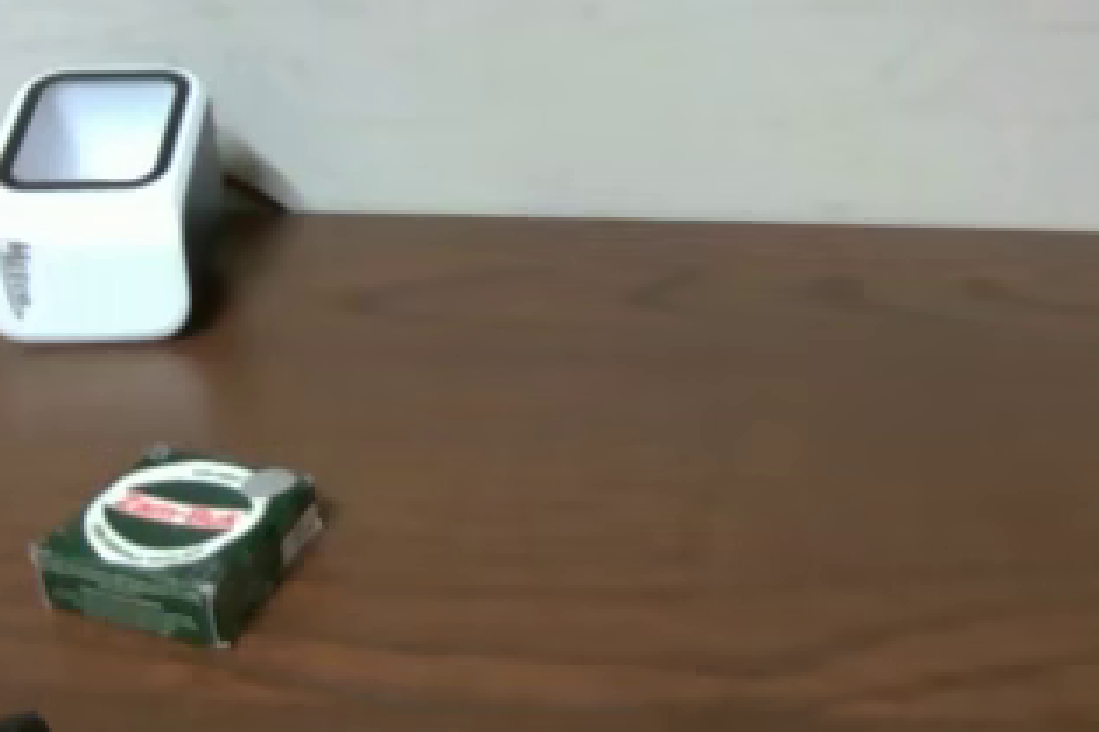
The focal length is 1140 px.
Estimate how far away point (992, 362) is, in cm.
48.7
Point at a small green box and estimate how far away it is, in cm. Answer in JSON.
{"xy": [176, 551], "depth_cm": 33.1}
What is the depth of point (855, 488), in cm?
40.6
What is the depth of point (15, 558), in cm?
36.7
